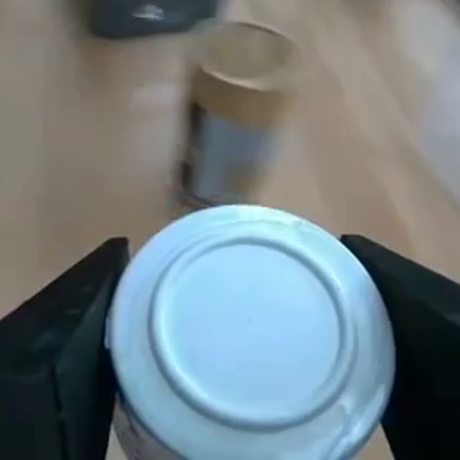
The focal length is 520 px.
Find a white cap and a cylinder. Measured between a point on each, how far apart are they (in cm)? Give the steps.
White cap: pixel (253, 351), depth ≈ 8.0 cm
Cylinder: pixel (245, 54), depth ≈ 27.3 cm
Gap in the image plane ≈ 9.4 cm
Depth gap = 27.3 - 8.0 = 19.3 cm
Straight-line distance = sqrt(gap in the image plane^2 + depth gap^2) = sqrt(9.4^2 + 19.3^2) = 21.5 cm
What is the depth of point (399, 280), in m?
0.081
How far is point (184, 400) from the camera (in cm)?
7.6
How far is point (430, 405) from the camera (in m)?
0.072
